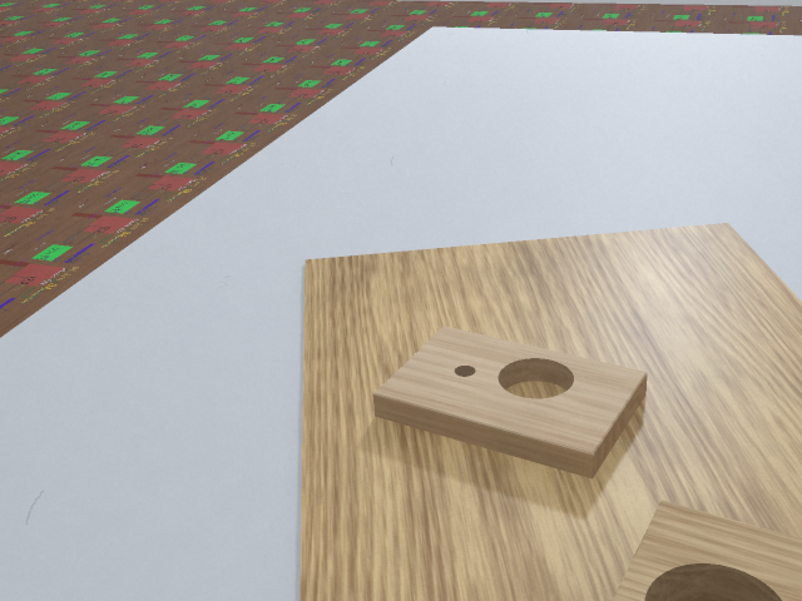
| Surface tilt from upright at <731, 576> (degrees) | 0 degrees |
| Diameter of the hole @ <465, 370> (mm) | 8 mm |
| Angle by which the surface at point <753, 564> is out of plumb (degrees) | 90 degrees |
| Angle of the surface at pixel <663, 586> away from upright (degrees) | 0 degrees |
